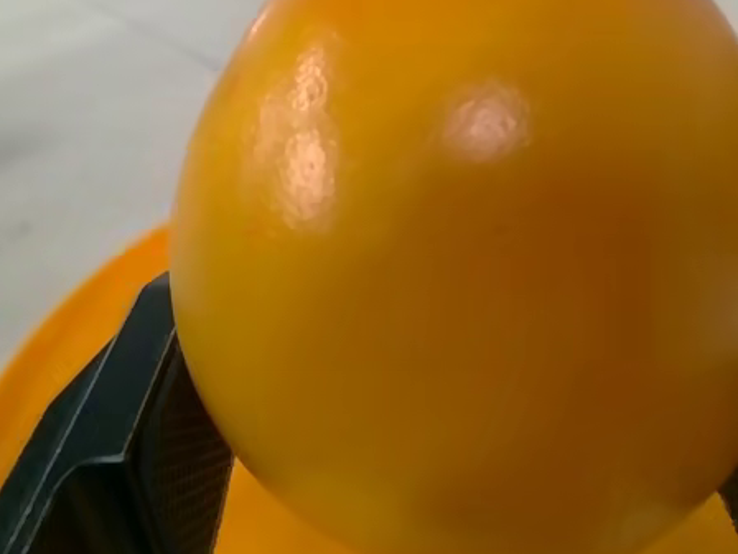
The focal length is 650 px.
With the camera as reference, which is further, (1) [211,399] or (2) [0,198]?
(2) [0,198]

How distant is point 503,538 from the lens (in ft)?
0.205

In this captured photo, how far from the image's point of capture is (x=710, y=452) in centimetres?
6.3

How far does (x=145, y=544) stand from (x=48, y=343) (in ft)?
0.457

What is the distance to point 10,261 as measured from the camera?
22.7 cm

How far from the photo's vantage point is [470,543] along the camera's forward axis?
6.3 cm

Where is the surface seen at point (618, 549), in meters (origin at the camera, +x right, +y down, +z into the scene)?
(0.025, 0.027, 0.067)

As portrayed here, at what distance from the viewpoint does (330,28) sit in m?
0.057

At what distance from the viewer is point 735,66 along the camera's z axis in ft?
0.195

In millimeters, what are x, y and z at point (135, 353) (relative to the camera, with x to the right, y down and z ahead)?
(-24, 8, 67)

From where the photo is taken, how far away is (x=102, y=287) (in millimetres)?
196

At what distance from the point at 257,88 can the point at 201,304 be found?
0.021 metres

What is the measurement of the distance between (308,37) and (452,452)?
0.039m

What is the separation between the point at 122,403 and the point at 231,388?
1.0cm

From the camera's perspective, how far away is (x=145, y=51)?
36.0cm

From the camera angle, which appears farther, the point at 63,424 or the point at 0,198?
the point at 0,198

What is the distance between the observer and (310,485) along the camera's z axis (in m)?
0.064

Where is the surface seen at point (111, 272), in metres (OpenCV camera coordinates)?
(-0.080, -0.001, 0.200)

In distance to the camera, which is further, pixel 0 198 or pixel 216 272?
pixel 0 198

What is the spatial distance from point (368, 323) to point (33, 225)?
227 mm

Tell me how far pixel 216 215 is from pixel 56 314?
151 mm
